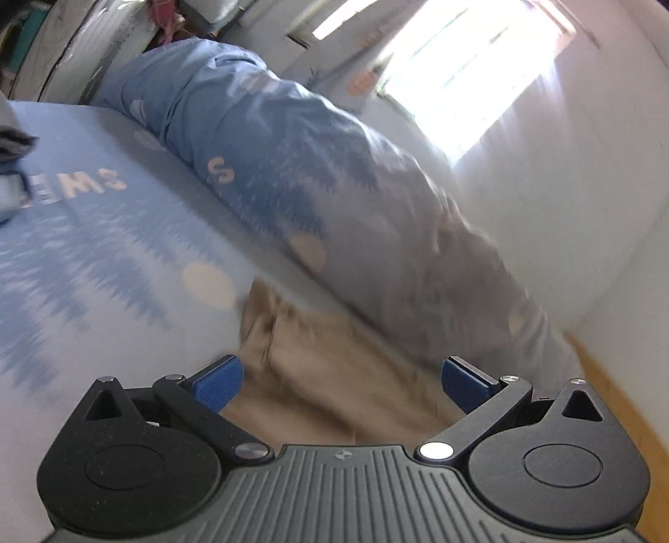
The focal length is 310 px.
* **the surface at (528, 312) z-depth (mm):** 767
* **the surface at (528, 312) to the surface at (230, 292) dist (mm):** 769
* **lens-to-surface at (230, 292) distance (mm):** 370
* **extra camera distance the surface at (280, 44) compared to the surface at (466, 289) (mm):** 330
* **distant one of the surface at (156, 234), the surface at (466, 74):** surface at (466, 74)
